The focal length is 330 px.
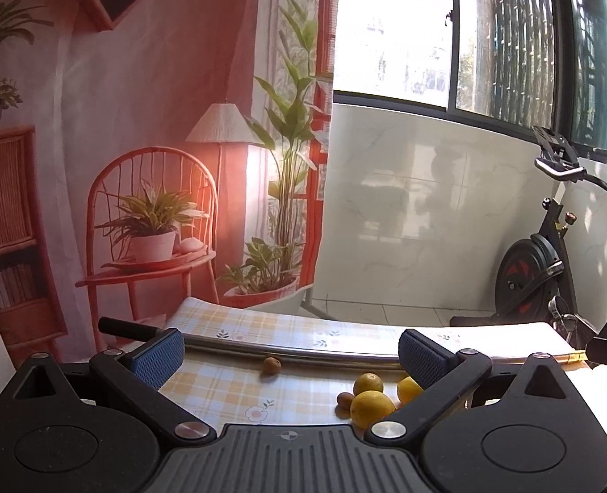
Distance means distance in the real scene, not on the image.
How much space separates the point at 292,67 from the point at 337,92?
0.526 m

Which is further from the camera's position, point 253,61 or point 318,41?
point 318,41

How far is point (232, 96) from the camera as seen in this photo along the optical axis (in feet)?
3.044

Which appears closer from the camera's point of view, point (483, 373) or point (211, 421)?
point (483, 373)

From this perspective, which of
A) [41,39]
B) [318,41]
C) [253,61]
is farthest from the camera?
[318,41]

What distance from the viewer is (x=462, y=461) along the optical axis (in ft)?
0.154

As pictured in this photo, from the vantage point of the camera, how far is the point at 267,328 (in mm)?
647

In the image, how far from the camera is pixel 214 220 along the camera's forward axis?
103.5cm

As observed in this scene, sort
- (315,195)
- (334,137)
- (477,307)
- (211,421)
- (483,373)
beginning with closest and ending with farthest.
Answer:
(483,373)
(211,421)
(315,195)
(334,137)
(477,307)

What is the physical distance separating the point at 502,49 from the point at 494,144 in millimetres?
632

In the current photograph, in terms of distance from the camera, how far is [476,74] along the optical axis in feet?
4.751

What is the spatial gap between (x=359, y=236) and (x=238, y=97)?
0.909 meters

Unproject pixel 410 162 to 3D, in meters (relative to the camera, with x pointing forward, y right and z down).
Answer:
(1.482, 0.504, -0.393)

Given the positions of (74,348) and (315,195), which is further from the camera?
(315,195)

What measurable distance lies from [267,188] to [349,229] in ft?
1.893

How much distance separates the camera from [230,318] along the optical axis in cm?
66.6

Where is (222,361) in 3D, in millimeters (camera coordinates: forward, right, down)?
(533, -137, 194)

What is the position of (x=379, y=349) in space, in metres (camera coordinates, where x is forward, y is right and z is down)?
(0.607, 0.146, 0.195)

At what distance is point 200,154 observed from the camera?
92.5 centimetres

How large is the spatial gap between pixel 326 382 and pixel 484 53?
1838 mm

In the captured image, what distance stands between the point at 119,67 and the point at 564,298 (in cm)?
167.8

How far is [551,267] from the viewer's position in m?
1.092

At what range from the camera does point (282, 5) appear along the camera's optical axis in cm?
92.1
